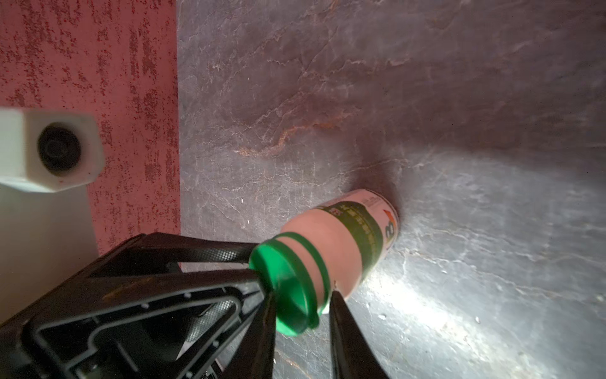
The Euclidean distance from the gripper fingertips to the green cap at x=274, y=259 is 2 cm.
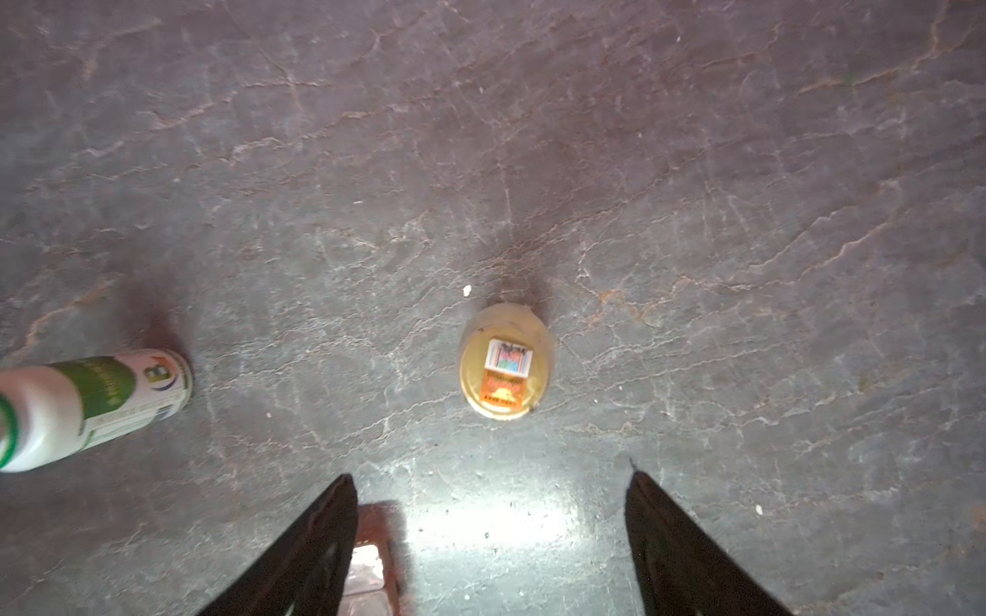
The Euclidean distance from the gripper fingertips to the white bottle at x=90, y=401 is 25 cm.
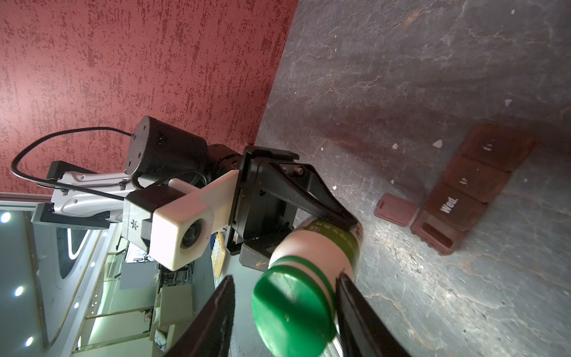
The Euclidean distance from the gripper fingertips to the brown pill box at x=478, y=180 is 19 cm.
